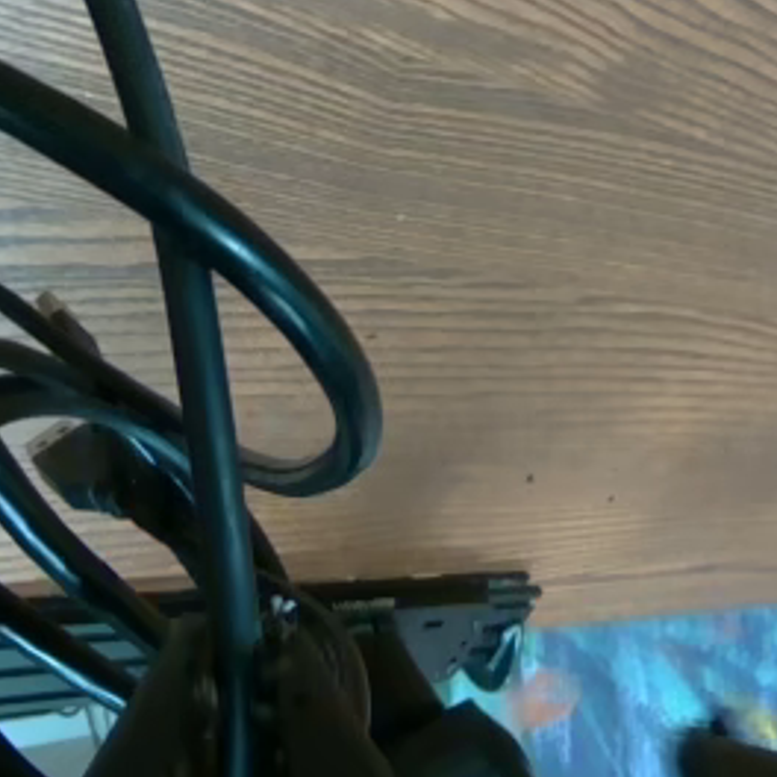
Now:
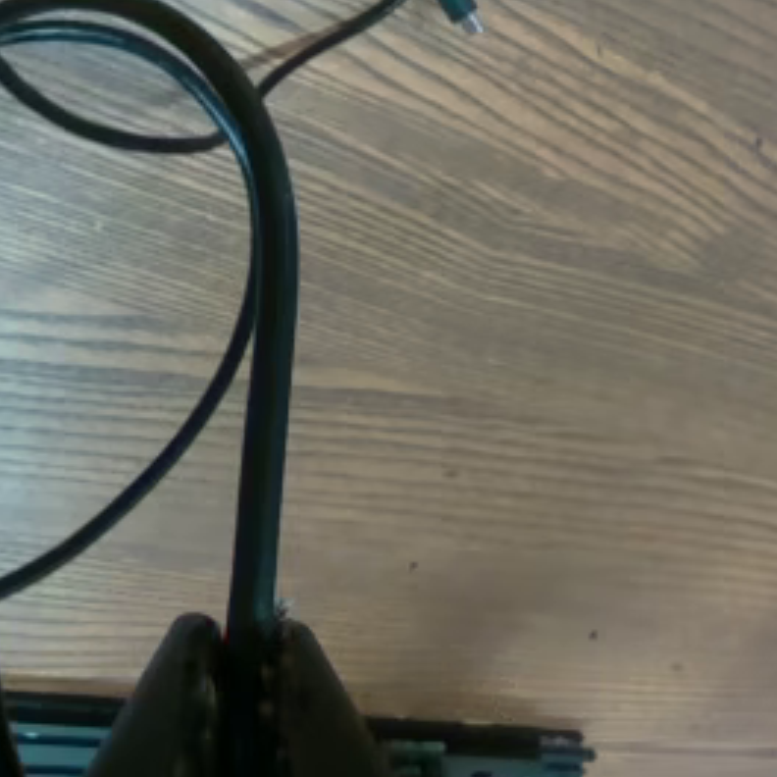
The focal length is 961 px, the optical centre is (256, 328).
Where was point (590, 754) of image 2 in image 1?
[536, 591]
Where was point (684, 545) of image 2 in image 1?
[608, 382]
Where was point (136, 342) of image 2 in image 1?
[28, 235]
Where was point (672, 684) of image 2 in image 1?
[609, 515]
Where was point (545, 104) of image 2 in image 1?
out of view
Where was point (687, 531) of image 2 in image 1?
[610, 367]
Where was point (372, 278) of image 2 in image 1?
[266, 143]
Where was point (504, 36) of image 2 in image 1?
out of view
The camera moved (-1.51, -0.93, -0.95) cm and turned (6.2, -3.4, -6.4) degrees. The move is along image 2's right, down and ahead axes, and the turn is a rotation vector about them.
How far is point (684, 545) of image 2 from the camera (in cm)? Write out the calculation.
Match in image 1: (608, 382)
Lens distortion: small
Without the rotation = (608, 382) rotated by (-6.2, 3.4, 6.4) degrees = (665, 534)
Parallax in x = 665 - 684 = -19 px
Pixels from centre = 665 - 256 = 409 px
Depth = (focal length * move right - pixels from centre * move ahead) / parallax = (961 * (-1.51) - 409 * (-0.95)) / (-19) = (-1451.11 - (-388.55)) / (-19) = -1062.56 / (-19) = 55.9 cm
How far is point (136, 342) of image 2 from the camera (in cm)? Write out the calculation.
Match in image 1: (28, 235)
Lens distortion: small
Without the rotation = (28, 235) rotated by (-6.2, 3.4, 6.4) degrees = (94, 318)
Parallax in x = 94 - 136 = -42 px
Pixels from centre = 94 - 256 = -162 px
Depth = (focal length * move right - pixels from centre * move ahead) / parallax = (961 * (-1.51) - (-162) * (-0.95)) / (-42) = (-1451.11 - 153.9) / (-42) = -1605.01 / (-42) = 38.2 cm
